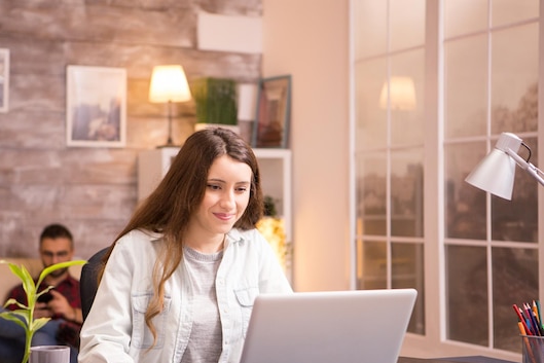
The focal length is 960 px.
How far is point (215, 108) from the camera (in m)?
5.547
